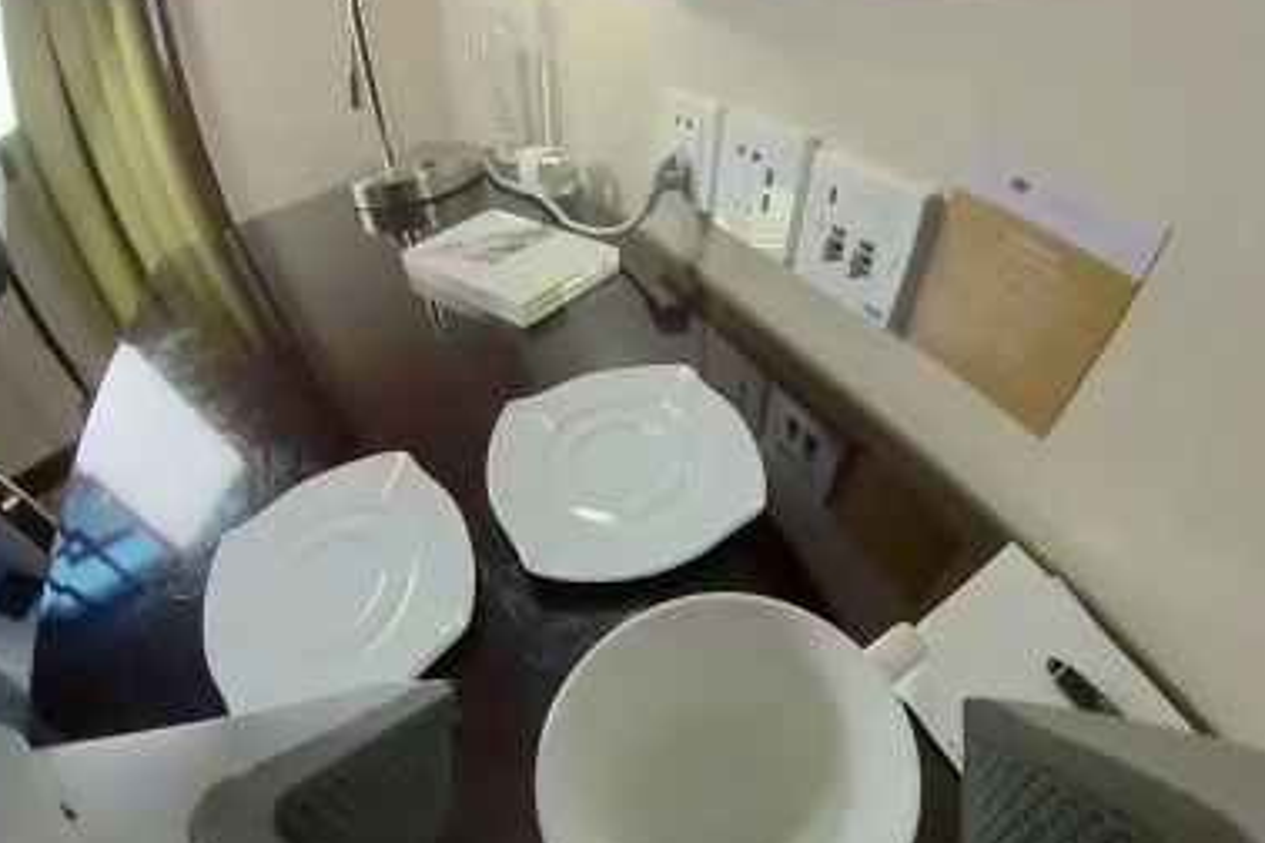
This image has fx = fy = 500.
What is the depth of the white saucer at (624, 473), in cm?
26.0
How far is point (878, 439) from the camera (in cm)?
30.7
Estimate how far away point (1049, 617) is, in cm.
21.6
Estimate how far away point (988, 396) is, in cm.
25.2
